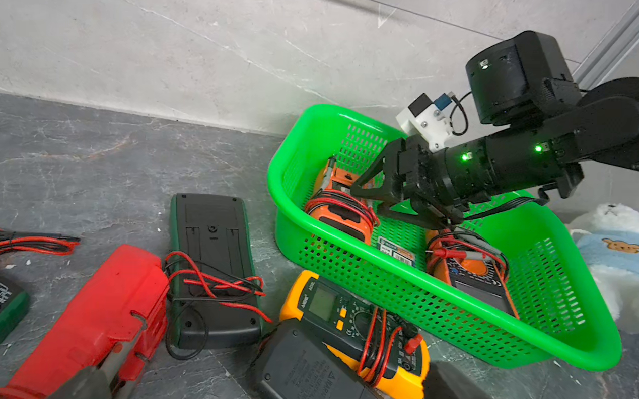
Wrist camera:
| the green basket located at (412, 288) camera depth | 359 millimeters |
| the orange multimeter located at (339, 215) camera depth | 403 millimeters |
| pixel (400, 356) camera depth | 326 millimeters |
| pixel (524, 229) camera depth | 518 millimeters |
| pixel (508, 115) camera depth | 344 millimeters |
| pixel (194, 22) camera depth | 464 millimeters |
